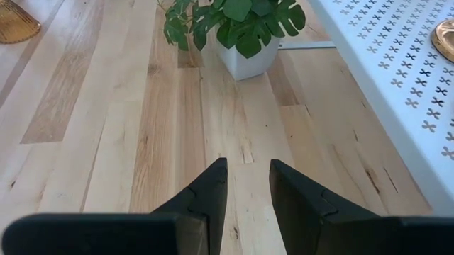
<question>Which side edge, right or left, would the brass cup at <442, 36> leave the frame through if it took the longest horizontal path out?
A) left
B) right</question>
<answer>A) left</answer>
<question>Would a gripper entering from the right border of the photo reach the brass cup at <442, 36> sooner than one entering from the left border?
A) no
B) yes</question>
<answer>B) yes</answer>
